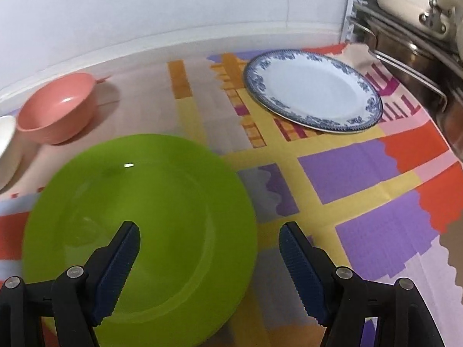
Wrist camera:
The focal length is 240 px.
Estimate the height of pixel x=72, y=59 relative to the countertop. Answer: Its height is 58 mm.
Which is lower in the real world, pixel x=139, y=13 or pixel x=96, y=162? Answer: Pixel x=96, y=162 is lower.
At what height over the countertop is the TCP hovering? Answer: The drop is 68 mm.
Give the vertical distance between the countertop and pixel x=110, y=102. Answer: It's 0 mm up.
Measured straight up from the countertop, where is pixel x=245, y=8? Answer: Its height is 87 mm.
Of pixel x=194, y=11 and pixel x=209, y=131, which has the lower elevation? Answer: It's pixel x=209, y=131.
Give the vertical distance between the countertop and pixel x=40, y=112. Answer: Its height is 28 mm.
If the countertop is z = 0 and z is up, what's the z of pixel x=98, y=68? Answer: Its height is 30 mm.
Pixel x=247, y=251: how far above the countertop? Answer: It's 20 mm up.
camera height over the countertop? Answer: It's 191 mm up.
